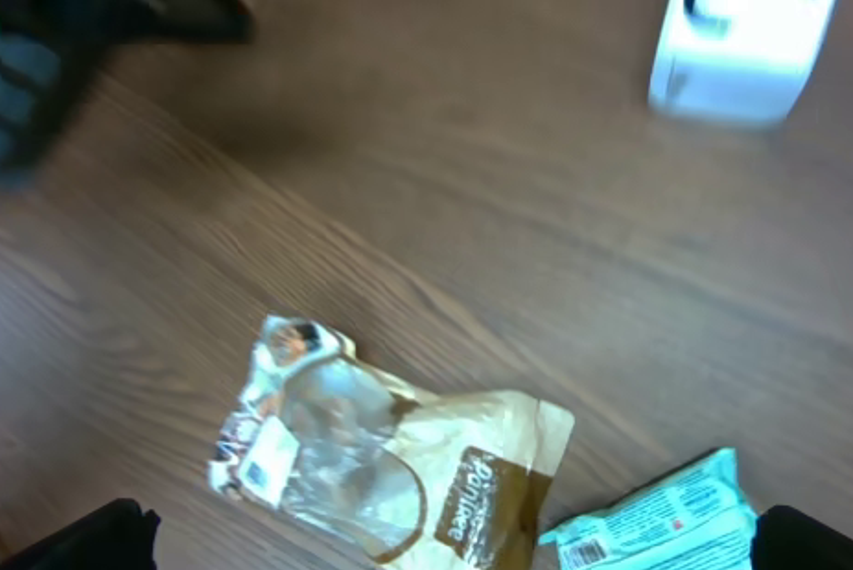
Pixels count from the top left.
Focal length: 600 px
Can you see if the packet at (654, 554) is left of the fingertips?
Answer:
No.
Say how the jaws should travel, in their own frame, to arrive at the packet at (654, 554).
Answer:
Right by 10.9 centimetres; down by 20.4 centimetres; forward by 19.1 centimetres.
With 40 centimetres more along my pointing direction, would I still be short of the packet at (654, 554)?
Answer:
No.
